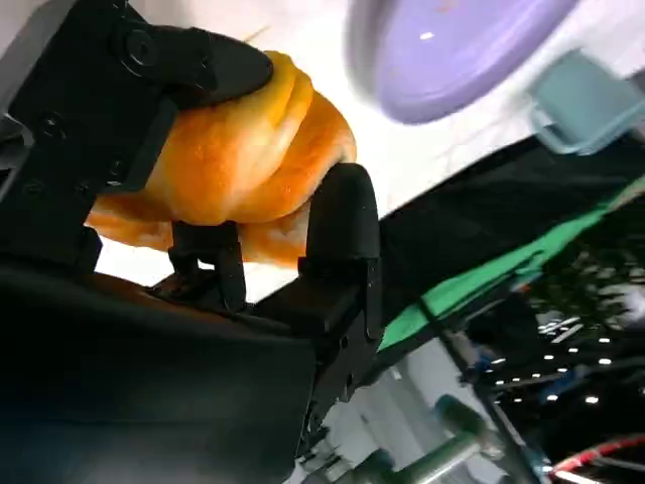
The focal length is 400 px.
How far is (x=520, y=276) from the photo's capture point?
1.332m

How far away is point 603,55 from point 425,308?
1.761 feet

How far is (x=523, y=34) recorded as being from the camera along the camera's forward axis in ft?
1.058

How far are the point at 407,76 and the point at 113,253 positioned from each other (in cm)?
25.5

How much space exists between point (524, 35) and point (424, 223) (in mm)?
607

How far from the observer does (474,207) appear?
939 millimetres

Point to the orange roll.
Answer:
(237, 166)

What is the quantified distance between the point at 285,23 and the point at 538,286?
164.53 inches

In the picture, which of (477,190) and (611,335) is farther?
(611,335)

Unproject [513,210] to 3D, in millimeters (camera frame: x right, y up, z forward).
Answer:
(454, 85, 940)

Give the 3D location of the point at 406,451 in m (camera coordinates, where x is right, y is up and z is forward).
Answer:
(0.362, -0.893, 1.702)

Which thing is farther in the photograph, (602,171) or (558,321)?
(558,321)

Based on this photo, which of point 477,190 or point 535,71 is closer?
point 535,71

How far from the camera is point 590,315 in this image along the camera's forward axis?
368.1 centimetres

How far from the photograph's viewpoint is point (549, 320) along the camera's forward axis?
12.592 feet

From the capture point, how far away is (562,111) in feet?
1.419

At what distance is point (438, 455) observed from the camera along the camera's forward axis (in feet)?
3.912

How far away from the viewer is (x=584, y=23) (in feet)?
1.278
